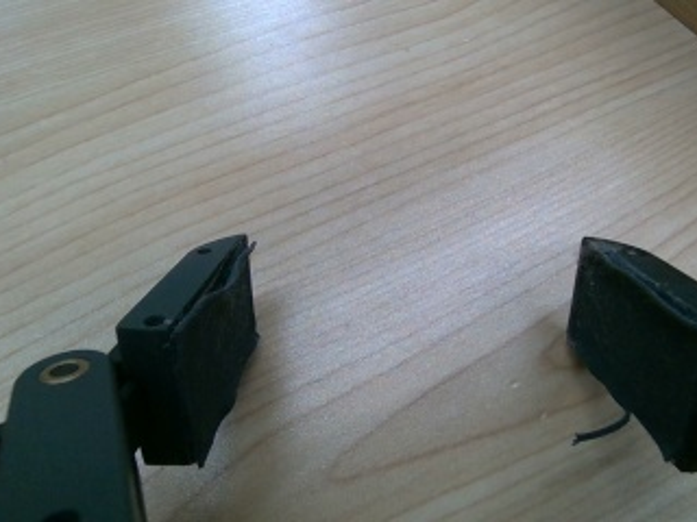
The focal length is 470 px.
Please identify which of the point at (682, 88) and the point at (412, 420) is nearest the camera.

the point at (412, 420)

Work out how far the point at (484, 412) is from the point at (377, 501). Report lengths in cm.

about 2.8cm

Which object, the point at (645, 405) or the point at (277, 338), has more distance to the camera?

the point at (277, 338)

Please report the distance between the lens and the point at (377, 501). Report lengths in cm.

about 9.3cm

